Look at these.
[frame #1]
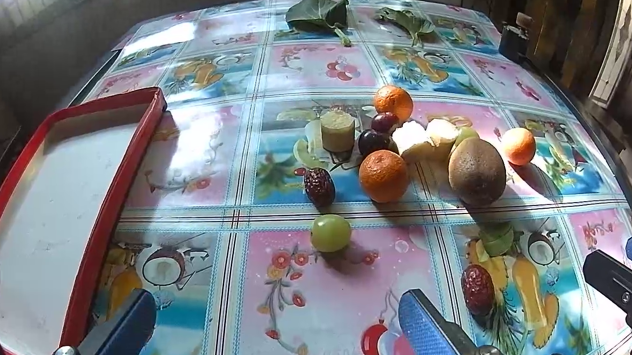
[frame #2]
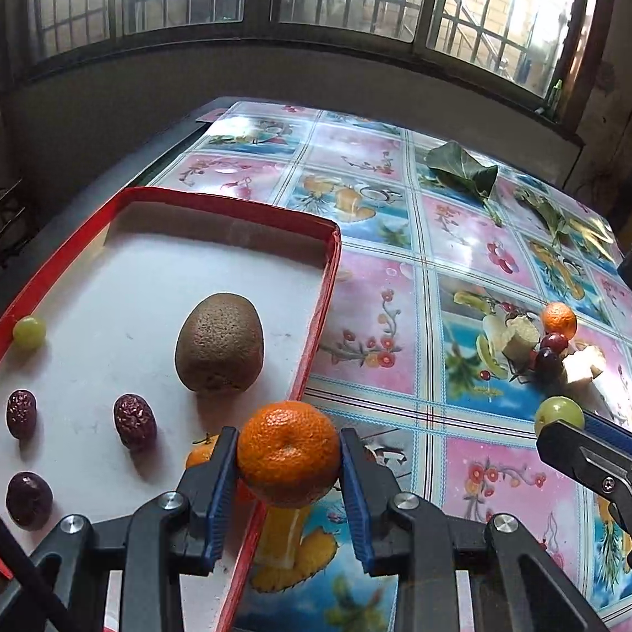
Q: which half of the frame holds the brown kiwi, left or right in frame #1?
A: Right.
